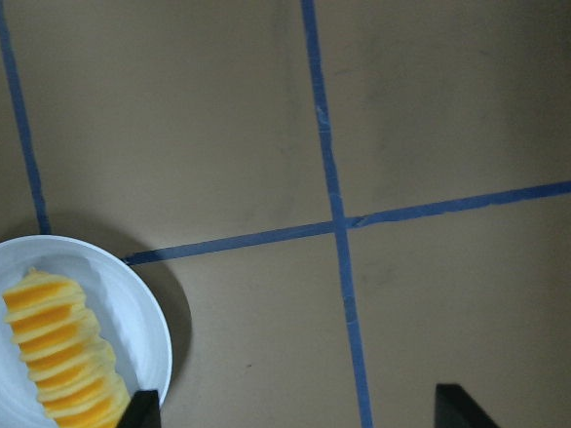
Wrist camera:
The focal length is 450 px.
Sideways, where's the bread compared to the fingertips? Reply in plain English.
The left-right offset of the bread with respect to the end effector is 169 millimeters to the left.
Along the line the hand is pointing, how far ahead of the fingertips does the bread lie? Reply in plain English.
Along the tool axis, the bread sits beyond the tool tip by 186 millimeters.
